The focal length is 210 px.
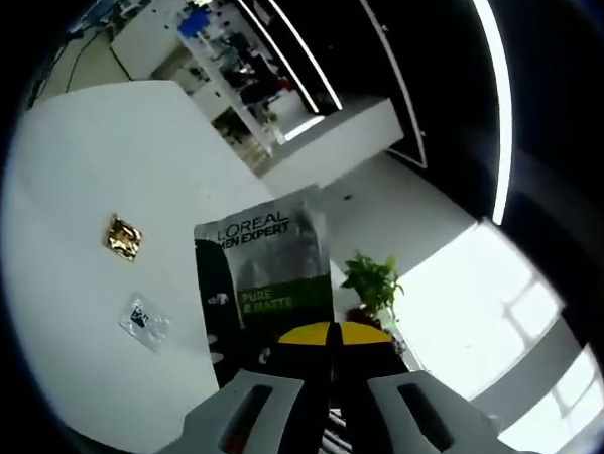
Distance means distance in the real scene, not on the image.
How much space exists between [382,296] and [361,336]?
1010 millimetres

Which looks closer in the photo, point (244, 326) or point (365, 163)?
point (244, 326)

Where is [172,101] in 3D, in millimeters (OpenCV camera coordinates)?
(-526, -488, 618)

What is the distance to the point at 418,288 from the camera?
2150mm

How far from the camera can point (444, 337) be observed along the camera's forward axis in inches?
65.66

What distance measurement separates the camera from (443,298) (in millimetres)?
1925

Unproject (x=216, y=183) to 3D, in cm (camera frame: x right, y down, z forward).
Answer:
(-28.6, -14.4, 65.7)

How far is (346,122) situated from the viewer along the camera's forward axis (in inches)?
98.51

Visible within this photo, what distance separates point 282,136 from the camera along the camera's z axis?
4846 mm

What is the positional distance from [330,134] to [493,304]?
2893mm

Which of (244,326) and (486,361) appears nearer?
(244,326)

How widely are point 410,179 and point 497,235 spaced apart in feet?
5.474

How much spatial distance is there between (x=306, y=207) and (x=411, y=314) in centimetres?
245.5

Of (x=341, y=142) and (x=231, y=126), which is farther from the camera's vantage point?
(x=231, y=126)

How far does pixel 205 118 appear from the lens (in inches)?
35.21

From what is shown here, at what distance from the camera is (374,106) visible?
2.412 metres

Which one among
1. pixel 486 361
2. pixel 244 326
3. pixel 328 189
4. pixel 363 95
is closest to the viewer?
pixel 244 326

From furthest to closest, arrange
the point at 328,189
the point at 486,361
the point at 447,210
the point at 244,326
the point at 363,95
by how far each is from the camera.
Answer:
the point at 328,189 → the point at 363,95 → the point at 447,210 → the point at 486,361 → the point at 244,326

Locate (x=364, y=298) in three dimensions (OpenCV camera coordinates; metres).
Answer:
(0.287, 0.333, 0.928)

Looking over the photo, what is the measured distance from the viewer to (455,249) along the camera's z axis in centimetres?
214.0

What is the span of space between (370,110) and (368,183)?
1.292 meters

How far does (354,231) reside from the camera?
301.9cm

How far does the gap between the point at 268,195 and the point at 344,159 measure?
78.44 inches
